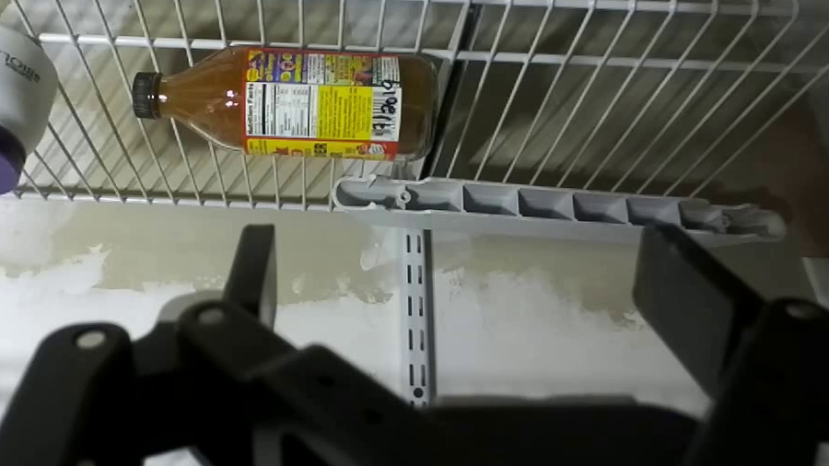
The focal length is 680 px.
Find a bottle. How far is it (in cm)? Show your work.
Location: (273, 100)
Opposite edges: (133, 93), (434, 110)
Apparent span = √((434 - 133)² + (110 - 93)²) = 301 px
Real span ≈ 18.9 cm
Distance from the camera = focal length × real span / apparent span = 680 × 18.9 / 301 = 42.7 cm
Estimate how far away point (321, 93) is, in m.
0.408
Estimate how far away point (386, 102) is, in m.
0.409
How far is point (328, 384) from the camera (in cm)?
9.0
